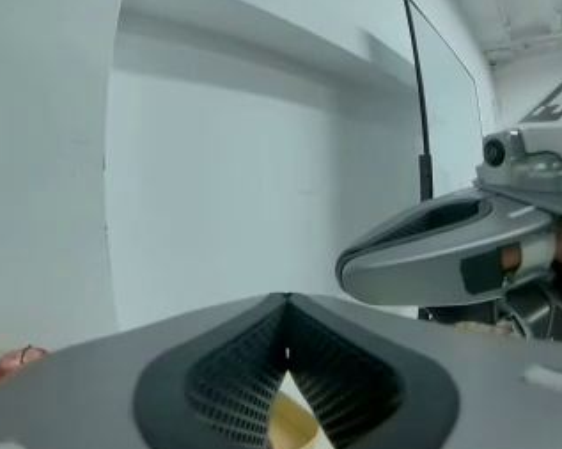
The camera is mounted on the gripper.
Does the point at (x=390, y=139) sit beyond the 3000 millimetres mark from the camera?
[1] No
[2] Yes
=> 1
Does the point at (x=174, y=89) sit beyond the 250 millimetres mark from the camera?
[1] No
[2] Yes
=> 2
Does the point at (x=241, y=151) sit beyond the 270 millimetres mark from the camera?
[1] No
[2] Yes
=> 2
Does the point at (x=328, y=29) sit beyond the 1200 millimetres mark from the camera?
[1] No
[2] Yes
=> 1
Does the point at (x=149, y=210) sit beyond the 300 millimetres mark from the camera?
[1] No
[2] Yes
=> 2
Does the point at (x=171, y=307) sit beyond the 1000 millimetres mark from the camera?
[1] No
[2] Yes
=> 1
